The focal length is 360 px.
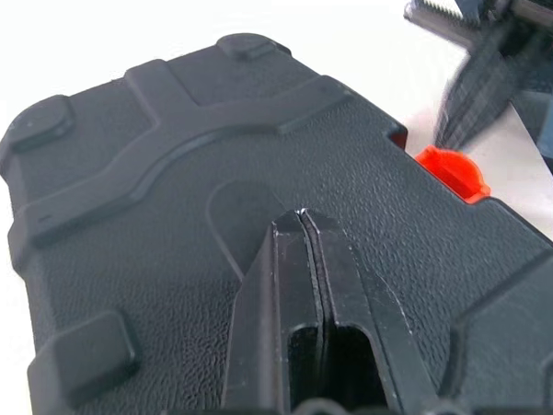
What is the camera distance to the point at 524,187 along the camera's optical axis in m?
0.179

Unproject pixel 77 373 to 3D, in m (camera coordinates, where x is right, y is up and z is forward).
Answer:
(-0.052, -0.044, 0.094)

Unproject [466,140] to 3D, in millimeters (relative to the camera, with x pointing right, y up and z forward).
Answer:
(82, 29, 157)

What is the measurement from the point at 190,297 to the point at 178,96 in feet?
0.307

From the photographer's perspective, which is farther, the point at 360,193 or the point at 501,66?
the point at 501,66

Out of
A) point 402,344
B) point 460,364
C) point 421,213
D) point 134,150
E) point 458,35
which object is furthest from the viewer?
point 458,35

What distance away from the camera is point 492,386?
0.085 m

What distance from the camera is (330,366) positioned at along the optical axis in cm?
6.2

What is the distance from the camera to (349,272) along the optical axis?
67mm

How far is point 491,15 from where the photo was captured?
0.163 metres

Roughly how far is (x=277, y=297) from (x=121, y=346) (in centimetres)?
5.9

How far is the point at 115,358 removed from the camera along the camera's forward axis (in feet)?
0.312

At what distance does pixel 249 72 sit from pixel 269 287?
125 mm

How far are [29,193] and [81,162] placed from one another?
0.021 m

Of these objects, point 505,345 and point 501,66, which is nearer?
point 505,345

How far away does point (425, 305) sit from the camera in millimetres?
92

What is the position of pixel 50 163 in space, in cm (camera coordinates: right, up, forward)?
(-8.8, 1.7, 13.9)

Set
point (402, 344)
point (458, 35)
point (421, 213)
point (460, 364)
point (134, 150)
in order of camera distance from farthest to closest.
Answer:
point (458, 35) > point (134, 150) > point (421, 213) > point (460, 364) > point (402, 344)

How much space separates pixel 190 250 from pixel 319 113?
0.075 m

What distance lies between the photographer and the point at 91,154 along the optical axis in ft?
0.464

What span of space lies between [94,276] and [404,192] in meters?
0.098

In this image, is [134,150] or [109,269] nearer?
[109,269]

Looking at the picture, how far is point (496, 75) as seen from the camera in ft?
0.520
